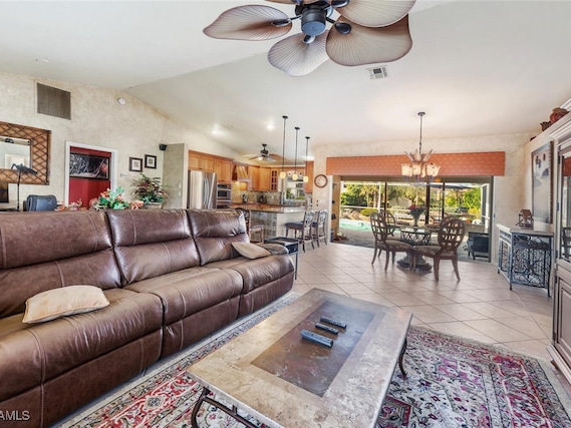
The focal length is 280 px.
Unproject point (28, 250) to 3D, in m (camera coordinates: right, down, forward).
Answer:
(-1.65, 0.23, 1.74)

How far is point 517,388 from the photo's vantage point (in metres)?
1.78

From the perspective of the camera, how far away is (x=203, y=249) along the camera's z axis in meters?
2.93

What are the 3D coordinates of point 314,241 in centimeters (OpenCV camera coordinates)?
(75, 70, 714)

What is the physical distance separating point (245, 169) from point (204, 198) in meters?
2.58

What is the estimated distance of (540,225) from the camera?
427 cm

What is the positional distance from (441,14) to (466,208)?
5.62 m

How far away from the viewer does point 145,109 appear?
6.39 meters

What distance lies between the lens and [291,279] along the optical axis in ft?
10.8

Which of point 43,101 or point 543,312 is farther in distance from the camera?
point 43,101

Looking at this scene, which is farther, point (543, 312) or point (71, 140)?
point (71, 140)

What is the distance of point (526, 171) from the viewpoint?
16.7 feet

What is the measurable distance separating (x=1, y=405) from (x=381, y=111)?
5551mm

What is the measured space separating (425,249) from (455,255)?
40 cm

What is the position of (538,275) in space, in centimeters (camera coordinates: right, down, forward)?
(345, 84, 381)

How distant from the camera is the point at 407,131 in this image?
18.9ft

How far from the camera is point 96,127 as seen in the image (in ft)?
17.9

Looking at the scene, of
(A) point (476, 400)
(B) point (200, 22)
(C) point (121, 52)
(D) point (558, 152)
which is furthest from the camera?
(C) point (121, 52)

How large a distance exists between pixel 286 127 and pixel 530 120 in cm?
450

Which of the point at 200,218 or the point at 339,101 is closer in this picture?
the point at 200,218

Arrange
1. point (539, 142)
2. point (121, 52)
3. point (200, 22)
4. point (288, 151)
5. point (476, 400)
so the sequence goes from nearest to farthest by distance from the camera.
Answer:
point (476, 400) < point (200, 22) < point (121, 52) < point (539, 142) < point (288, 151)

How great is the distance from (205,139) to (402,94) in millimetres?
5468

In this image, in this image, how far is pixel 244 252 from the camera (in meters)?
3.07
